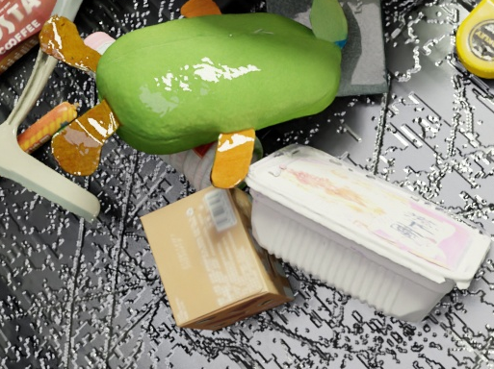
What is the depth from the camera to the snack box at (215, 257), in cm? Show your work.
Opposite edges: (189, 194), (239, 320)
True span across the view ≈ 10.9 cm
Span in the image = √((239 - 189)² + (320 - 194)²) = 136 px
Focal length ≈ 880 px
Depth = focal length · true span / span in the image = 880 · 10.9 / 136 = 70.5 cm
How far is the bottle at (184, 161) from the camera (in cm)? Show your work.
Opposite edges: (85, 39), (260, 156)
True span across the view ≈ 18.6 cm
Span in the image = √((260 - 85)² + (156 - 39)²) = 211 px
Depth = focal length · true span / span in the image = 880 · 18.6 / 211 = 77.6 cm
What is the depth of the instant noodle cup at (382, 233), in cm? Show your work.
Opposite edges: (247, 175), (468, 286)
True span across the view ≈ 18.7 cm
Span in the image = √((468 - 247)² + (286 - 175)²) = 247 px
Depth = focal length · true span / span in the image = 880 · 18.7 / 247 = 66.6 cm
